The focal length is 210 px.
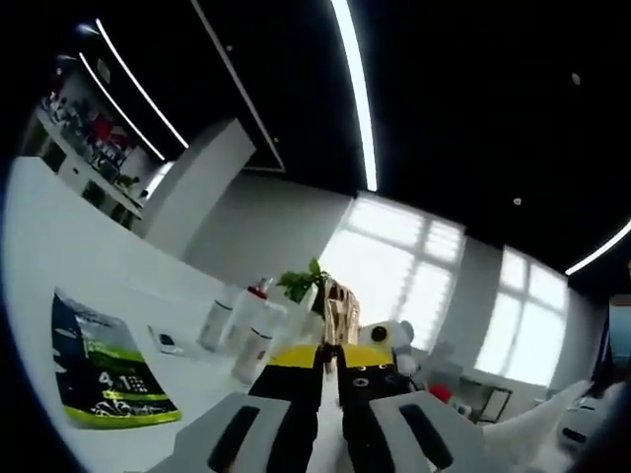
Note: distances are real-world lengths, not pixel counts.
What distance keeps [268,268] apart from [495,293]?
298.0 centimetres

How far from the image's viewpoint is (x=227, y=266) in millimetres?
2851

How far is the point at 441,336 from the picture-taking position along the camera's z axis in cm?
192.6

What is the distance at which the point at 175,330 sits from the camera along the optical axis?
259 millimetres

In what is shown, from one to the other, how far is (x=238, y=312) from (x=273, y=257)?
245.2cm

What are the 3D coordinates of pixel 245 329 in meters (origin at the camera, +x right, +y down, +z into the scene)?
(-0.156, 0.158, 0.364)

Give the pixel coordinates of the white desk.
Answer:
[59,256]

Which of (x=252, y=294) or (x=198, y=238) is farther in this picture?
(x=198, y=238)

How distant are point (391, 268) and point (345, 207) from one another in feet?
3.48

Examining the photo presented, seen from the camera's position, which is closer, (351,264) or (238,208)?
(351,264)

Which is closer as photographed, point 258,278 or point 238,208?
point 258,278

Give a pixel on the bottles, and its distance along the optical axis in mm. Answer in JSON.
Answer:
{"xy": [242, 330], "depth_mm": 361}

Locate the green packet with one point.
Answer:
(104, 370)

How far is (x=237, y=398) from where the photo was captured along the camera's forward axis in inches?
2.18

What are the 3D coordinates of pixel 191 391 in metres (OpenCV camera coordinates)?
(-0.145, 0.155, 0.150)

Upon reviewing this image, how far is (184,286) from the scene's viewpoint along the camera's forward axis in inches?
21.51

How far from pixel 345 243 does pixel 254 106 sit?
2.16 meters

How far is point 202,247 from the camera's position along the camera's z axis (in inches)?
122.92

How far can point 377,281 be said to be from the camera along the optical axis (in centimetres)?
237.7

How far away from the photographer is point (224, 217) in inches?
129.84
